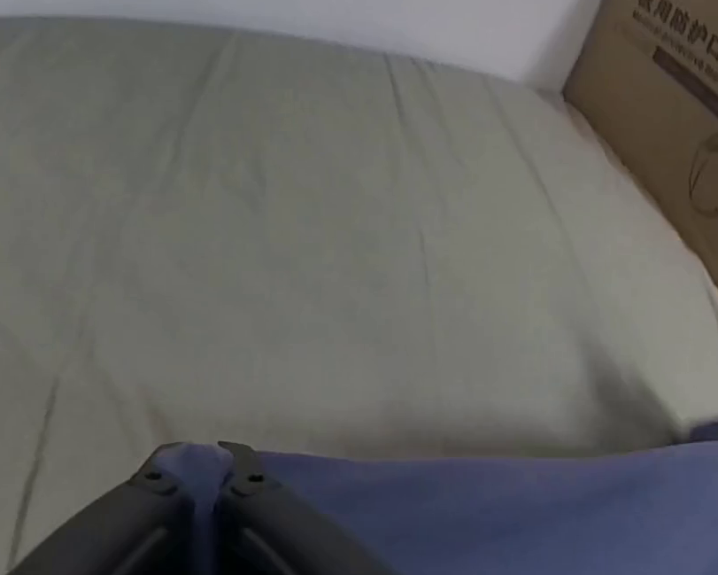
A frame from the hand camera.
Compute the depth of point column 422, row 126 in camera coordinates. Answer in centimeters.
Roughly 70.7 cm.
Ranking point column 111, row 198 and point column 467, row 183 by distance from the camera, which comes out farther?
It's point column 467, row 183.
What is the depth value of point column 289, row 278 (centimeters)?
42.8 cm.
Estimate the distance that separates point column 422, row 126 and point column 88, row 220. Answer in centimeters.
About 49.0 cm.
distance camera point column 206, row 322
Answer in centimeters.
That's 36.9 cm.
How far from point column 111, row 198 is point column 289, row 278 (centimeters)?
Approximately 18.1 cm.
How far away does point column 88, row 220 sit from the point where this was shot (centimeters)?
Looks like 38.9 cm.
